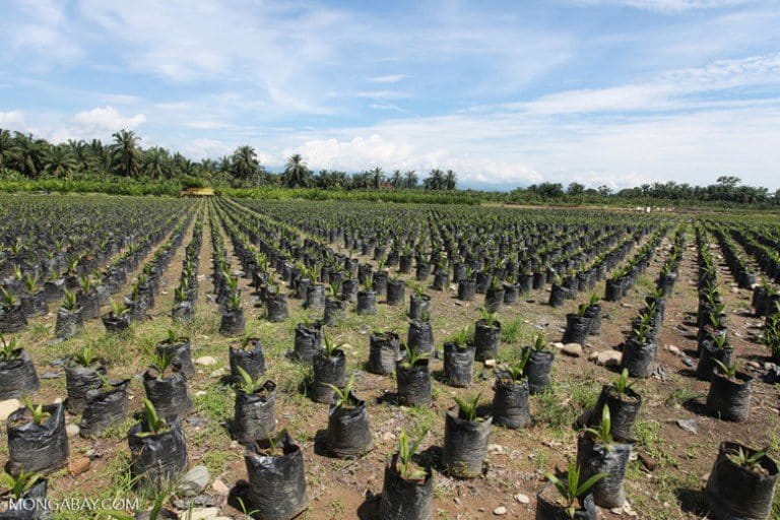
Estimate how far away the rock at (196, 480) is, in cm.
353.7
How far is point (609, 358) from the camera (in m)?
6.297
